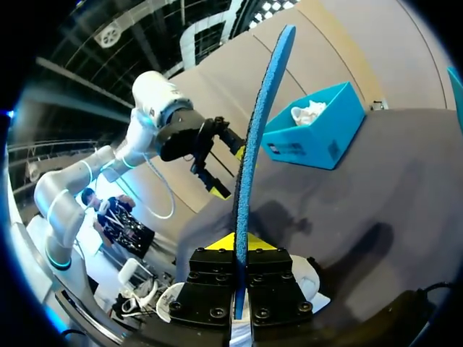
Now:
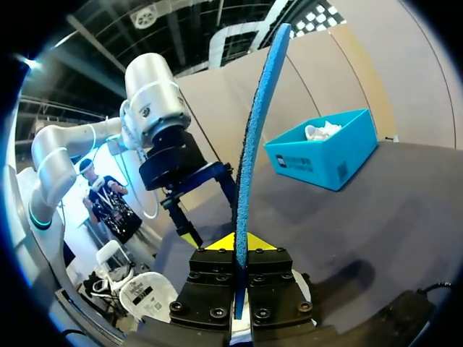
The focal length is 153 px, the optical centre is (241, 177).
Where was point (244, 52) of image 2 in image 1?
[216, 44]
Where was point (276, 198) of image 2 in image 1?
[276, 185]
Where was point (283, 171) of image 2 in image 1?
[278, 157]
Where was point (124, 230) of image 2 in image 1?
[139, 245]
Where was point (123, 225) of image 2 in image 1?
[137, 241]
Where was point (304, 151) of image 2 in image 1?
[294, 136]
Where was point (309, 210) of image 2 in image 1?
[309, 192]
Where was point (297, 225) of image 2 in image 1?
[299, 210]
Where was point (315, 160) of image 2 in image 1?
[306, 144]
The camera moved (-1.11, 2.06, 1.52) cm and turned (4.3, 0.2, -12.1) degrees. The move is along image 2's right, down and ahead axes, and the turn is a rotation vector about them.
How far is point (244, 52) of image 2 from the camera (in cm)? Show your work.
Match in image 1: (216, 44)
Lens distortion: too large to triangulate
Depth: about 448.0 cm
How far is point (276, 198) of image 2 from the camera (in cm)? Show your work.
Match in image 1: (276, 185)
Lens distortion: small
Without the rotation = (276, 185) rotated by (-4.3, -0.2, 12.1) degrees = (272, 204)
Parallax in y = 204 - 198 = 6 px, too small to triangulate
Depth: about 48.6 cm
